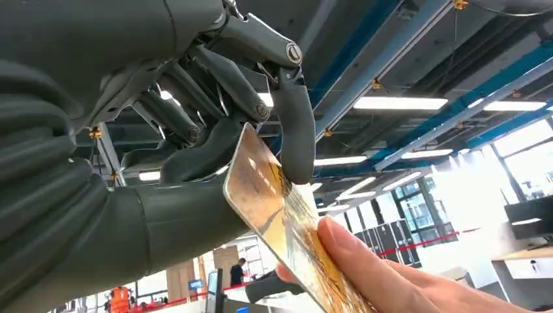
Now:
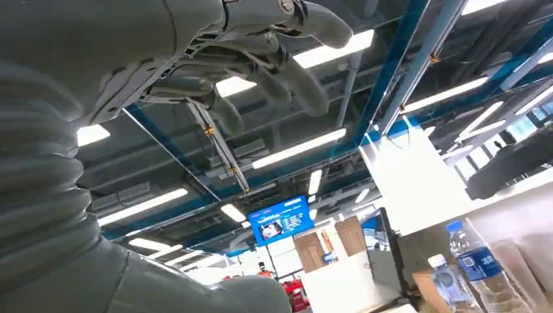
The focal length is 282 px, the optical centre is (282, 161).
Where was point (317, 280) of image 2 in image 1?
out of view
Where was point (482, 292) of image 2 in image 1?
out of view
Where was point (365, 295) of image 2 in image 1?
out of view
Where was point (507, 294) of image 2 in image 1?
out of view
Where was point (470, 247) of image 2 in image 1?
out of view
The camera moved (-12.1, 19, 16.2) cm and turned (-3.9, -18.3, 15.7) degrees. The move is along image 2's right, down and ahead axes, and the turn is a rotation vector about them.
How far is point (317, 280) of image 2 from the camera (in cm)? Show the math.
In image 1: out of view, so can't triangulate
Depth ≈ 129.7 cm
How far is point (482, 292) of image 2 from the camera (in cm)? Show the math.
In image 1: out of view, so can't triangulate
Depth ≈ 52.1 cm
